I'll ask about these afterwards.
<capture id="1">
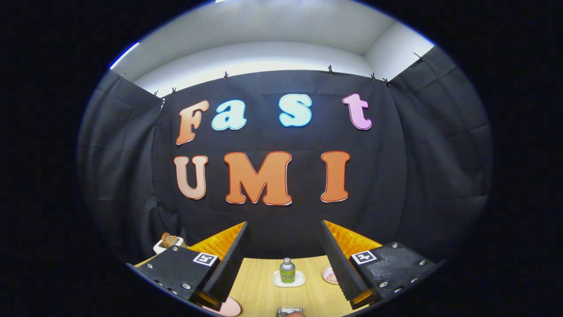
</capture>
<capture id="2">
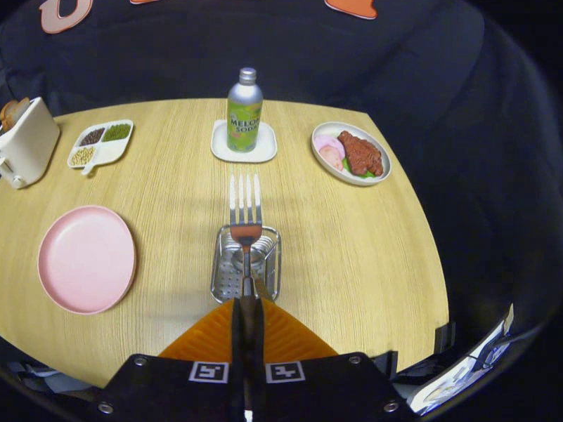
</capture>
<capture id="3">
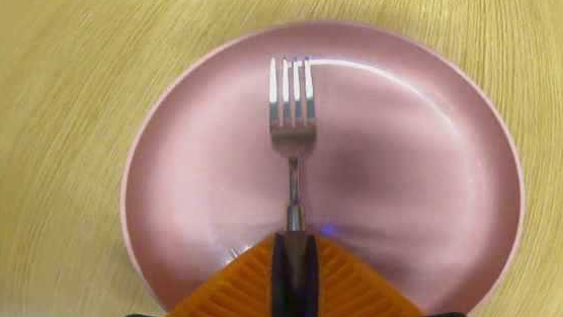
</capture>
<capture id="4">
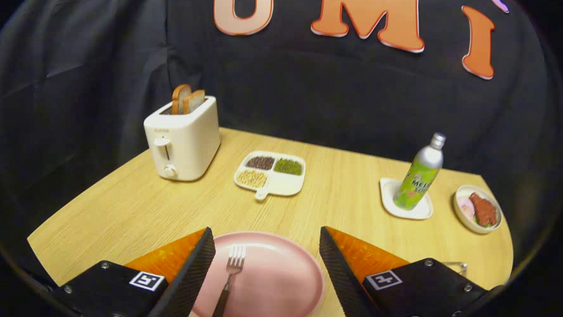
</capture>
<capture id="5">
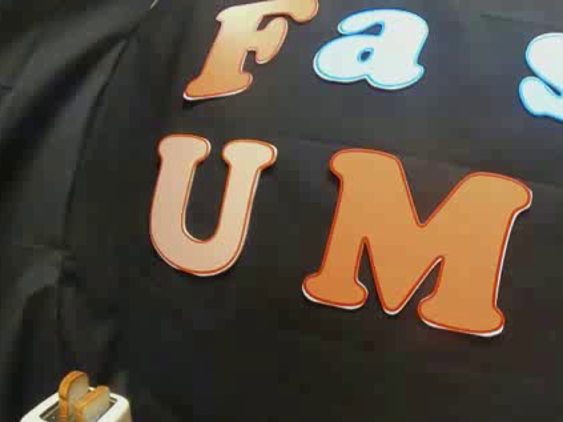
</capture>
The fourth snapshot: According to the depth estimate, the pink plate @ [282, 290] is 24.8cm from the camera.
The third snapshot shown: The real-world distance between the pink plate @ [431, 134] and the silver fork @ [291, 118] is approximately 8.3cm.
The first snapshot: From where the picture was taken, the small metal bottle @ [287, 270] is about 37.9cm away.
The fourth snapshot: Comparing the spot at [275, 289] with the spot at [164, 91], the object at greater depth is the spot at [164, 91].
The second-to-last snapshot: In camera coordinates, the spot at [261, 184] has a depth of 47.2cm.
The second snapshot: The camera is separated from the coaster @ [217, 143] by 45.8cm.
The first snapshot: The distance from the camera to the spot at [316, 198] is 74.0cm.
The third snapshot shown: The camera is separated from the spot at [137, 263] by 15.5cm.
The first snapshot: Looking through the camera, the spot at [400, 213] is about 71.5cm away.
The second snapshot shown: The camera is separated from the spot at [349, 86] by 61.5cm.
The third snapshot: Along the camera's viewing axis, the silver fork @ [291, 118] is 18.9cm out.
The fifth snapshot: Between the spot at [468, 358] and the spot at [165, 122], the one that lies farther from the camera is the spot at [165, 122].
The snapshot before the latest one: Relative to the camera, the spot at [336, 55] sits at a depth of 58.1cm.
